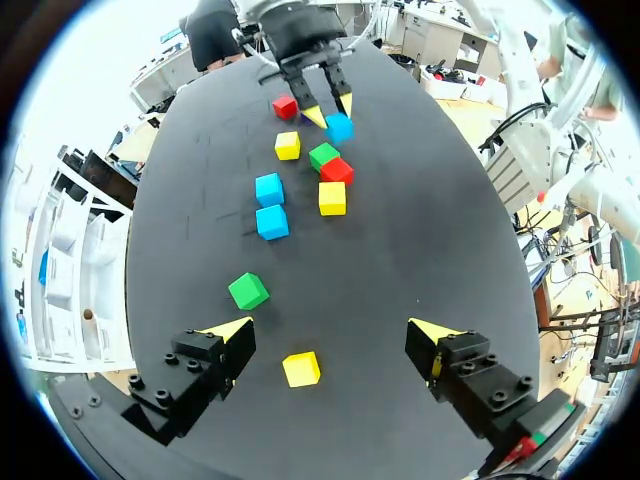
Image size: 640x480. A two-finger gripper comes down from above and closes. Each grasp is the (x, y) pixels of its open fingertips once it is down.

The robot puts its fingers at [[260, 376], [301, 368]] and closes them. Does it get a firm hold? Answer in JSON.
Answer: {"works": false, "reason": "finger_hits_object"}

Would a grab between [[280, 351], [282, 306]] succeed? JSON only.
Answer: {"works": false, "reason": "finger_hits_object"}

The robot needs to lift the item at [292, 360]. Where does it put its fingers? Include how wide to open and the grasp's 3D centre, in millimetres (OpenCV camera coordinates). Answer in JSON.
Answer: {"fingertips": [[282, 370], [326, 361]], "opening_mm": 52, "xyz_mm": [-28, 134, 204]}

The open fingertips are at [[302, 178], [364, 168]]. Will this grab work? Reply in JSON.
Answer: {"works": true}

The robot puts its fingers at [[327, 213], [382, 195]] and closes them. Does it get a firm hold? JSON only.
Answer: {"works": false, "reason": "finger_hits_object"}

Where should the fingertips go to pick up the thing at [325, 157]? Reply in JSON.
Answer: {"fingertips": [[314, 184], [359, 176]]}

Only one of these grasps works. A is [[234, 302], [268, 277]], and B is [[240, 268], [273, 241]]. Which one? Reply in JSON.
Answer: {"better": "A", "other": "misses"}

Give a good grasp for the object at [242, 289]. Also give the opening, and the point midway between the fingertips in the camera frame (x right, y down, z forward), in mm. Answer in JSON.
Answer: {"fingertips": [[249, 263], [260, 322]], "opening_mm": 73, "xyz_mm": [-89, 56, 232]}

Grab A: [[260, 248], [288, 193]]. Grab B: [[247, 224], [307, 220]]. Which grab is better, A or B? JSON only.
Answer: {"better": "B", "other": "blocked"}

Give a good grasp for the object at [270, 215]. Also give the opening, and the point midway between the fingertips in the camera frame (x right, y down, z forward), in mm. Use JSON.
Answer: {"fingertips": [[255, 231], [296, 220]], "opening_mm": 55, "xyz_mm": [-67, -23, 255]}

